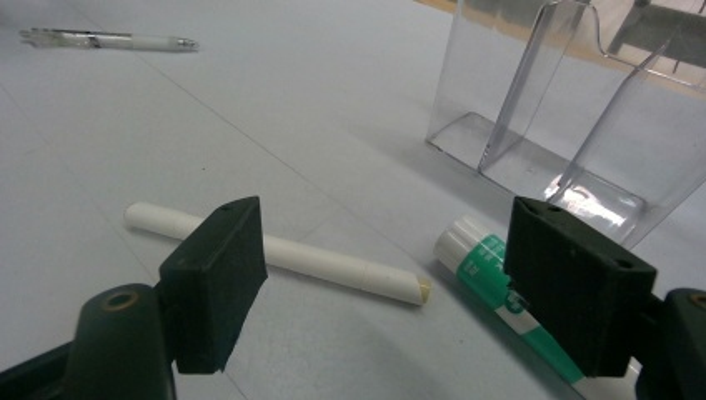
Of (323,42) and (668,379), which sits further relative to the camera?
(323,42)

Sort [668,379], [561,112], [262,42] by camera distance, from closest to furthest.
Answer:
1. [668,379]
2. [561,112]
3. [262,42]

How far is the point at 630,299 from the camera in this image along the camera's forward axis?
66mm

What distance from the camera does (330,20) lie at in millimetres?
376

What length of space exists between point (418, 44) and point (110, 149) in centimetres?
27.2

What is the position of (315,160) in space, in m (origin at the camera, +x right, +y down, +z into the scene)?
(-0.022, -0.023, 0.222)

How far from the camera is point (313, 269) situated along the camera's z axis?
159 mm

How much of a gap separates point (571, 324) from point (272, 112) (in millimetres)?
224

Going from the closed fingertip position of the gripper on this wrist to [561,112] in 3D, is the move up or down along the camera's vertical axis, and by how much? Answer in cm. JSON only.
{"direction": "up", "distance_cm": 4.6}

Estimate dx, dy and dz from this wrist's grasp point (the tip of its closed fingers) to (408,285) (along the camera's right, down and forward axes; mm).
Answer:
(15, 30, 40)

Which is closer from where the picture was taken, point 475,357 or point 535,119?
point 475,357

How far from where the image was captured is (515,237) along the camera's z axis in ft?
0.31

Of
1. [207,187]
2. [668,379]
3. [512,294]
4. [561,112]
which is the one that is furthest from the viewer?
[207,187]

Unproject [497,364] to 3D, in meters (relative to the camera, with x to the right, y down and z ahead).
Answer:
(0.057, 0.065, 0.143)

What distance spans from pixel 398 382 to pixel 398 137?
0.15 metres

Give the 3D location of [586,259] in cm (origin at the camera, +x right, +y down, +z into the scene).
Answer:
(4.7, 1.2, 7.2)

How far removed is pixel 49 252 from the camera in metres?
0.17

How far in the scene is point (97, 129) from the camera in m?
0.23

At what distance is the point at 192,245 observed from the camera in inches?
2.80

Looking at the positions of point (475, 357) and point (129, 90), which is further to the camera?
point (129, 90)

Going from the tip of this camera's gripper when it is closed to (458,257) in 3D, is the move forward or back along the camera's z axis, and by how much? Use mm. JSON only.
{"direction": "forward", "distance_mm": 42}

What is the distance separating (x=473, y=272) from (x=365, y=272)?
1.78 inches

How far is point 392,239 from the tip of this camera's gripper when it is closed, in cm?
7.3

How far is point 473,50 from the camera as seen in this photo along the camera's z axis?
0.596ft

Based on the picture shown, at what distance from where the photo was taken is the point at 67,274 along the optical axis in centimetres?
16.0

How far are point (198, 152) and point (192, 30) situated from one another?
188mm

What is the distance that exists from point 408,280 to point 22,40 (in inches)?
15.21
